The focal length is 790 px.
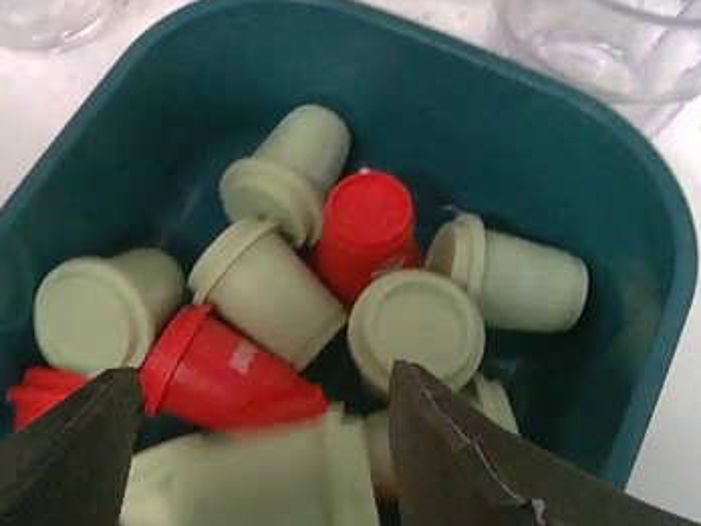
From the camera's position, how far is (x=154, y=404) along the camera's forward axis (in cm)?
21.7

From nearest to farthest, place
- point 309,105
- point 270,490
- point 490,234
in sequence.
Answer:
point 270,490 < point 490,234 < point 309,105

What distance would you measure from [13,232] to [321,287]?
0.089 metres

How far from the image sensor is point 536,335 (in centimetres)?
25.2

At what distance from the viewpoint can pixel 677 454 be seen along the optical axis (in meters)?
0.249

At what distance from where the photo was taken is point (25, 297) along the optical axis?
21.4cm

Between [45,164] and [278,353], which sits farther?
[278,353]

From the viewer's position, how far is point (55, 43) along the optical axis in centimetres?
29.3

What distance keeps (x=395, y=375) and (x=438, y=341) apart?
7.6cm

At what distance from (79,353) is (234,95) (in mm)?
100

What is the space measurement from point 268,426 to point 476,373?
2.38 inches

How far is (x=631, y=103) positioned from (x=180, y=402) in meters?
0.156

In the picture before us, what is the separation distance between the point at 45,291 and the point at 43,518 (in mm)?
139

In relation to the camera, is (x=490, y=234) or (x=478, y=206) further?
(x=478, y=206)

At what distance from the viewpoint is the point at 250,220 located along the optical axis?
23.6 centimetres

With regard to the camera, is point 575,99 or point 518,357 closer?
point 575,99

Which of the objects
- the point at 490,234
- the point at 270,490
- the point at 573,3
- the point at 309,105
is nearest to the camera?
the point at 270,490

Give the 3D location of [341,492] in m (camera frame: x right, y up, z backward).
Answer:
(-0.002, -0.052, -0.180)

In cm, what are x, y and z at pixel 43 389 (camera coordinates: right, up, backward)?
(-8.6, -3.5, -21.2)

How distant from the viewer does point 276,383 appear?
22.0 centimetres

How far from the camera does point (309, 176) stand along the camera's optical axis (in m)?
0.245

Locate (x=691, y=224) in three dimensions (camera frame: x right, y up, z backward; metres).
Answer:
(0.085, 0.009, -0.208)

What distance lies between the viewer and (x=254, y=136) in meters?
0.276
